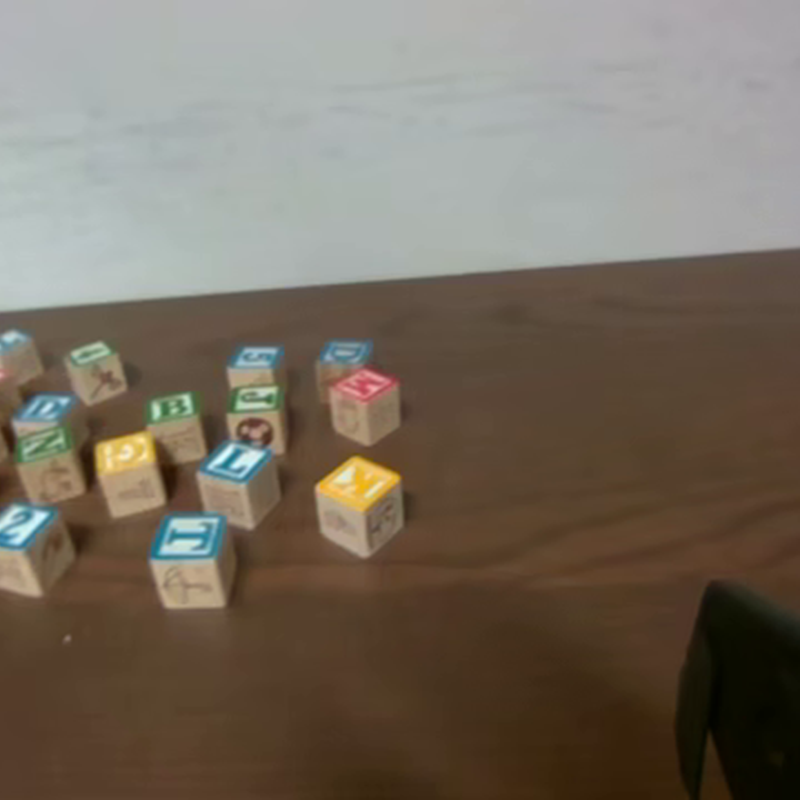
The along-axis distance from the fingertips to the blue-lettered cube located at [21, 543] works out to 20 cm.
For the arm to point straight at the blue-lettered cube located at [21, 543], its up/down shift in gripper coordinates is 12 cm down.
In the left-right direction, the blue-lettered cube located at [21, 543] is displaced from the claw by 13 cm to the left.
